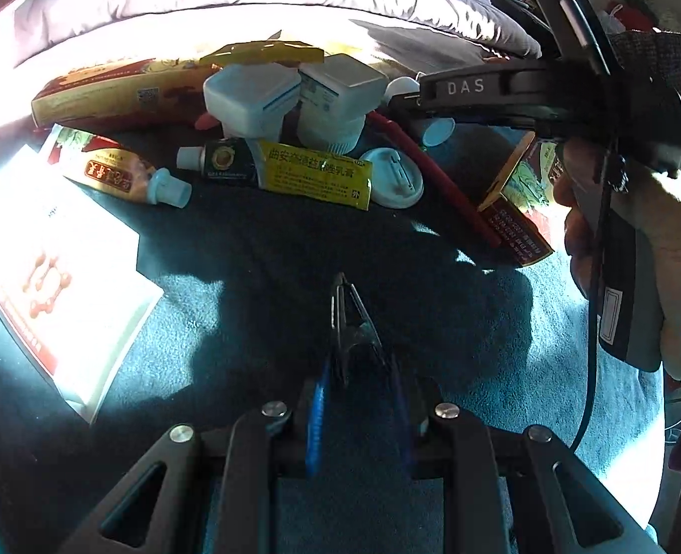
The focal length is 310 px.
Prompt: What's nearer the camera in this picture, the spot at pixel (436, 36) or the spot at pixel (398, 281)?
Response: The spot at pixel (398, 281)

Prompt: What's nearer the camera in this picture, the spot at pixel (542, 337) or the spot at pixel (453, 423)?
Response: The spot at pixel (453, 423)

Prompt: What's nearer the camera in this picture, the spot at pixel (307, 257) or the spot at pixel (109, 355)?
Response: The spot at pixel (109, 355)

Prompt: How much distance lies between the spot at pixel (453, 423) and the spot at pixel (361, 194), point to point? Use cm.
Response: 11.6 centimeters

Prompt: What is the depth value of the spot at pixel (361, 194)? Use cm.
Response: 15.3 centimeters

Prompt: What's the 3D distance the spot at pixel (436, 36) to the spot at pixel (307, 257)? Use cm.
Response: 41.6 centimeters

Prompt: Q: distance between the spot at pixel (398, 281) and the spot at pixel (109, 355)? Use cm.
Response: 13.3 centimeters

